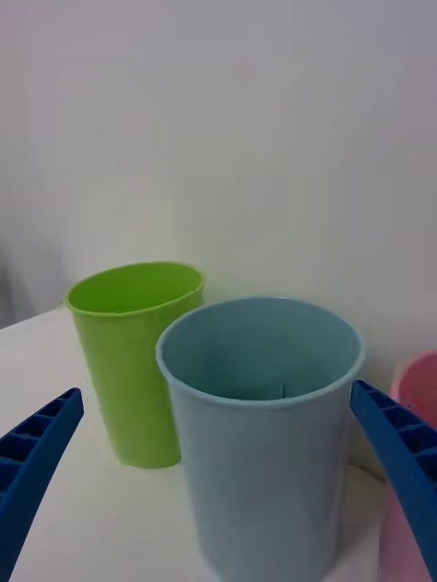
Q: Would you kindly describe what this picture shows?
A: Open-topped green, greyish-blue and pink containers stand on a white surface in front of a pale wall, with blue gripper fingers at the left and right edges.
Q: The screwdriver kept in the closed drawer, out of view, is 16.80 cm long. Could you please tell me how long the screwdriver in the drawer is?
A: The screwdriver is 16.80 cm long.
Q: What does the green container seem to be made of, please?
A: Plastic
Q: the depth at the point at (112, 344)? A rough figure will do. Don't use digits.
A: thirty-seven centimetres
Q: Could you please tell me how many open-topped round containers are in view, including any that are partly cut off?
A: Three containers
